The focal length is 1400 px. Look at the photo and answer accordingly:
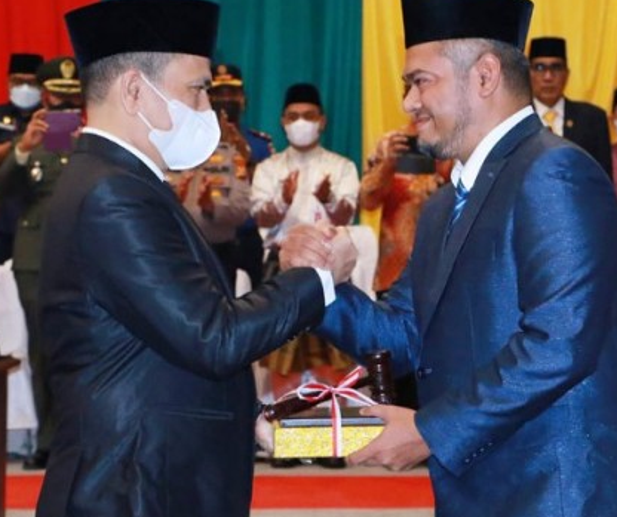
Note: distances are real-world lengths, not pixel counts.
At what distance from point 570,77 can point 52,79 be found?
10.8ft

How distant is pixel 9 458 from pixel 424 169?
2.29 metres

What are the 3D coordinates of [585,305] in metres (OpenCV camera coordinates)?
(0.40, 0.07, 2.00)

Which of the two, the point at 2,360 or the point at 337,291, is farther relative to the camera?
the point at 2,360

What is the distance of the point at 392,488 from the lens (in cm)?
550

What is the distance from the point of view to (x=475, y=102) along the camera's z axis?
2.19 metres

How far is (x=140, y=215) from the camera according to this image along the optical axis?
2.11m

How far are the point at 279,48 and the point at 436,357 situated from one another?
5.87m

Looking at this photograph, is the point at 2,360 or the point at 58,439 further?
the point at 2,360

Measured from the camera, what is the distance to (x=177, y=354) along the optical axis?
2074 mm

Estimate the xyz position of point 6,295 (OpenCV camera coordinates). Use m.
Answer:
(-1.35, 0.17, 6.31)

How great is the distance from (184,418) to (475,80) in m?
0.69

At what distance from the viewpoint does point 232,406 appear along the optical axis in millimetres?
2219

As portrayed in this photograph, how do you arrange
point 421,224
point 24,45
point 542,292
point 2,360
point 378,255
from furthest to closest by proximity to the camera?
point 24,45, point 378,255, point 2,360, point 421,224, point 542,292

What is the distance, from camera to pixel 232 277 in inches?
229

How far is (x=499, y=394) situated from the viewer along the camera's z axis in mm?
1997

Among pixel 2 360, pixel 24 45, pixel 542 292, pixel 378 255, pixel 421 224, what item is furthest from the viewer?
pixel 24 45

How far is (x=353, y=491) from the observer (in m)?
5.44

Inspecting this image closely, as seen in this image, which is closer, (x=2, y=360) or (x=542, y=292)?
(x=542, y=292)

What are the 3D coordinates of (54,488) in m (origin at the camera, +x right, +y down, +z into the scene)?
(-0.39, 0.35, 2.17)

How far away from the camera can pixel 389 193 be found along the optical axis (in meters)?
5.70

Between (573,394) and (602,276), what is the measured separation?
18 centimetres

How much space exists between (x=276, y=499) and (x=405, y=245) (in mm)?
1152
